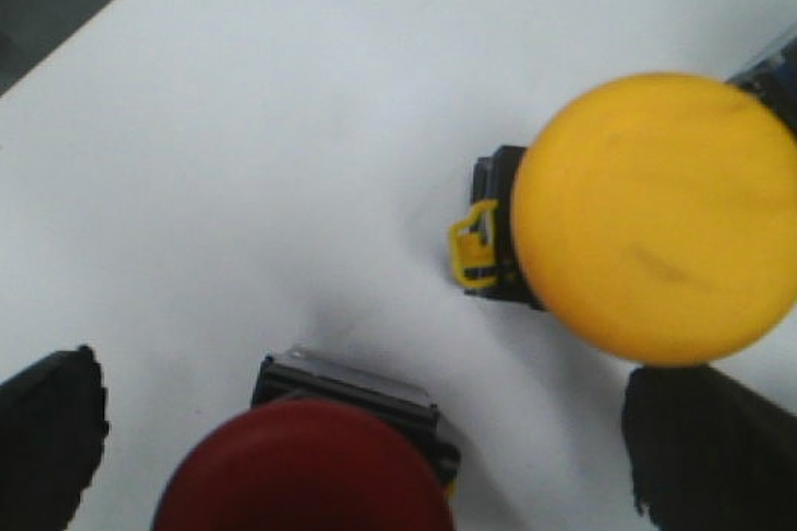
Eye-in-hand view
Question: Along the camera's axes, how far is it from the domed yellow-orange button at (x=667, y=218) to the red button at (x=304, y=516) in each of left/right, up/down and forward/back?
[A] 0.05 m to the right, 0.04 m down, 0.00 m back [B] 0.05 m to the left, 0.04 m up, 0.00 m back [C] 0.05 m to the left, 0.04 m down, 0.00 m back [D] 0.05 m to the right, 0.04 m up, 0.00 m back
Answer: [C] 0.05 m to the left, 0.04 m down, 0.00 m back

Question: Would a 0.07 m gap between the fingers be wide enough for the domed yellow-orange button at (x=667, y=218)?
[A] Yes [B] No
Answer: [A] Yes

